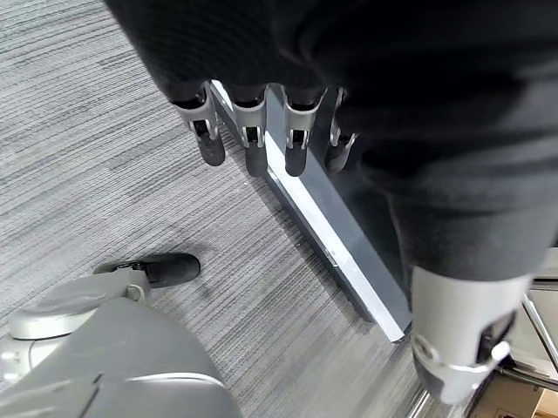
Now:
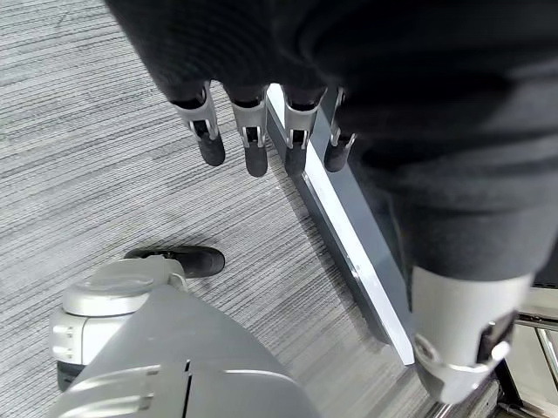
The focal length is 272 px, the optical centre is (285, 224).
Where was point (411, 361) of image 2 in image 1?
[398, 339]
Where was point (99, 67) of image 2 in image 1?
[41, 82]
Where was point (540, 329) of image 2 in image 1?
hidden
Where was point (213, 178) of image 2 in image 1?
[176, 182]
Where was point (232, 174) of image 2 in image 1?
[196, 175]
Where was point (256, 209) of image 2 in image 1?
[227, 208]
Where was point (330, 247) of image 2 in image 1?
[307, 237]
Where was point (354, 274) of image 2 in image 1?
[330, 260]
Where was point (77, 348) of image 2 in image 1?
[26, 374]
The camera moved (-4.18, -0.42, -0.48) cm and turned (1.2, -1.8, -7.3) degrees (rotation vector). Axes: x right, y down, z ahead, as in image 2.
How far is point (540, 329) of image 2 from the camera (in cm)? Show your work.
Same point in image 1: hidden, so can't triangulate
Depth ≈ 65.5 cm
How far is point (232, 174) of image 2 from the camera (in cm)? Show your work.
Same point in image 1: (196, 175)
Lens distortion: small
With the camera's turn undone = (196, 175) rotated by (-1.2, 1.8, 7.3) degrees = (212, 171)
Shift in x = 212 - 232 = -20 px
Pixels from centre = 212 - 285 = -73 px
Depth = (focal length * move right - pixels from centre * move ahead) / shift = (272 * (-4.18) - (-73) * (-0.48)) / (-20) = (-1136.96 - 35.04) / (-20) = -1172 / (-20) = 58.6 cm
